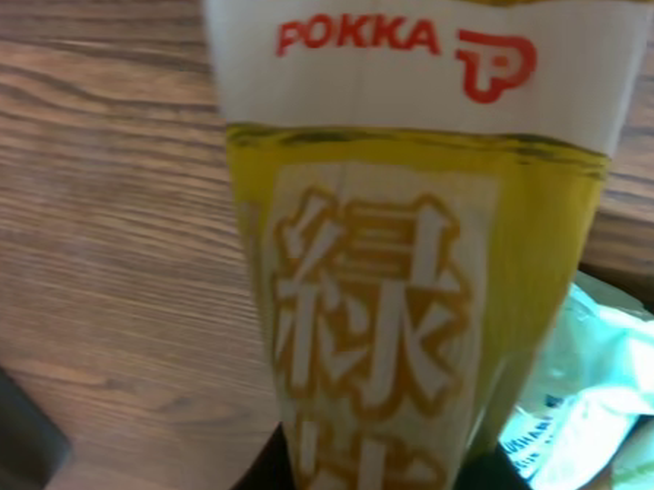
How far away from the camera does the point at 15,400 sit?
283 mm

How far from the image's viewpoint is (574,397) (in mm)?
111

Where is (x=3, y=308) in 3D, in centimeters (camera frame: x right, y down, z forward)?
(-14.5, 2.9, 22.6)

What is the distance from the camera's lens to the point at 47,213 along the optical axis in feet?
0.569

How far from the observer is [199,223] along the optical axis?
15.5 centimetres

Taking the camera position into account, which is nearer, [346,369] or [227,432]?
[346,369]

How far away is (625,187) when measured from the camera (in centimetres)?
10.5

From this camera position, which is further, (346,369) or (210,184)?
(210,184)

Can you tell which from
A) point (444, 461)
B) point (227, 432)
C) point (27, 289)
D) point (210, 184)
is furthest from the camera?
point (227, 432)

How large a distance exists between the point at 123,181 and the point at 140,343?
8.7cm

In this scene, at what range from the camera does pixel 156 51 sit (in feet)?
0.396

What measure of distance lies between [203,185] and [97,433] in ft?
0.728

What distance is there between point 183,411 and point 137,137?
155 mm

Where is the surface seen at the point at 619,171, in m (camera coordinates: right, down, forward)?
(0.067, -0.017, 0.103)

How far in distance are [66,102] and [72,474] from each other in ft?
1.045

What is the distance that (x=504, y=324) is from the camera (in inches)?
2.80

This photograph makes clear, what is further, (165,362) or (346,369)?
(165,362)

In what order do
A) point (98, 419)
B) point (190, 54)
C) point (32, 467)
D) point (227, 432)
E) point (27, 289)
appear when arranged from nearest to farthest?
1. point (190, 54)
2. point (27, 289)
3. point (227, 432)
4. point (98, 419)
5. point (32, 467)

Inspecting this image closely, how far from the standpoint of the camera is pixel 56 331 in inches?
8.92

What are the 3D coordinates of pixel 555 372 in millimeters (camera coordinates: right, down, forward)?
(56, 31, 111)

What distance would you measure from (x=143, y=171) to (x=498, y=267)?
11.5cm

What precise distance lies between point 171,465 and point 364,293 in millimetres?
278

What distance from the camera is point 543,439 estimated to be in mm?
119
